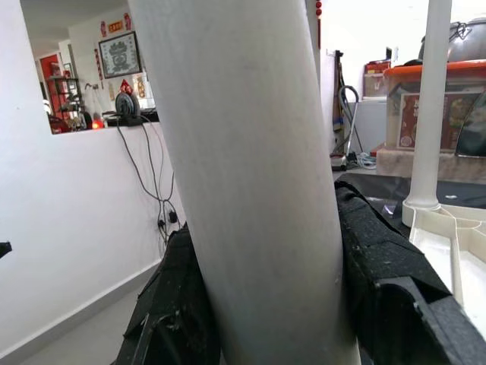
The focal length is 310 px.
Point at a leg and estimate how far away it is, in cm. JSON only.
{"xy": [250, 152], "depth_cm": 5.5}
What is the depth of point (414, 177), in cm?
50.8
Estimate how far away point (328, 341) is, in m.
0.065
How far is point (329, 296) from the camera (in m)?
0.064
